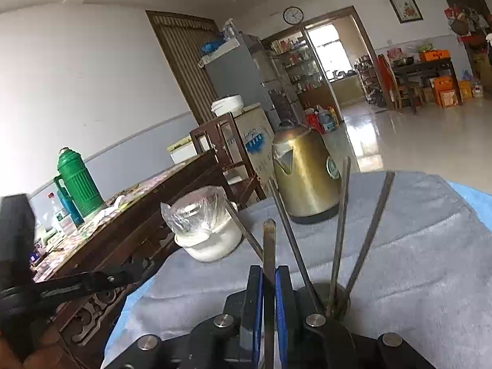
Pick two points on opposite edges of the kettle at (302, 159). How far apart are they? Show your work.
Real size ≈ 21.5 cm
Endpoints: (294, 126), (319, 221)
Size in pixels = √((319 − 294)² + (221 − 126)²) = 98 px
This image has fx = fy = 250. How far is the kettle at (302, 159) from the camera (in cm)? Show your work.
Depth = focal length × real size ÷ size in pixels = 250 × 21.5 ÷ 98 = 54.8 cm
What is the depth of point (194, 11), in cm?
265.4
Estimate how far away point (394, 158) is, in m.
2.050
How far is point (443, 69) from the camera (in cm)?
253.2
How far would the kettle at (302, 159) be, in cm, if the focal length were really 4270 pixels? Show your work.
Depth = focal length × real size ÷ size in pixels = 4270 × 21.5 ÷ 98 = 936.8 cm
